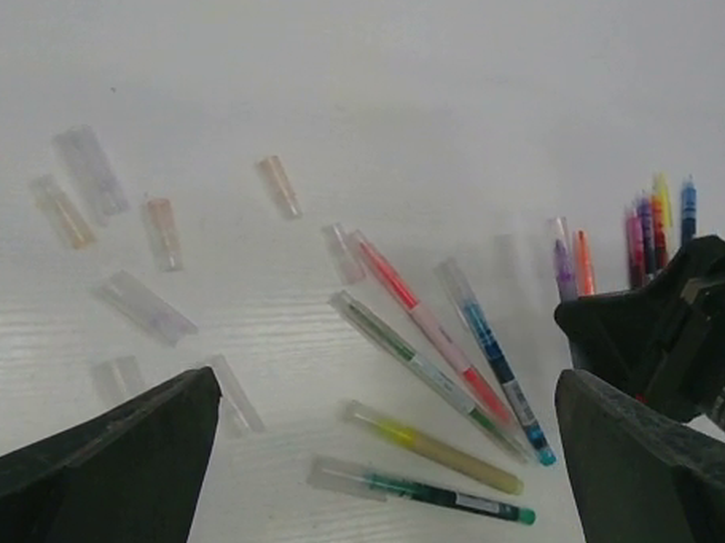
Centering the tool tip on the pen cap at (333, 475) calls for a sideways translation of 1.3 inches to the left.
Projected onto the approach axis, the distance from the fingertips to the pen cap at (333, 475) comes to 2.1 inches.
To be level with the yellow pen at (391, 430), the gripper must still advance 3.1 inches.
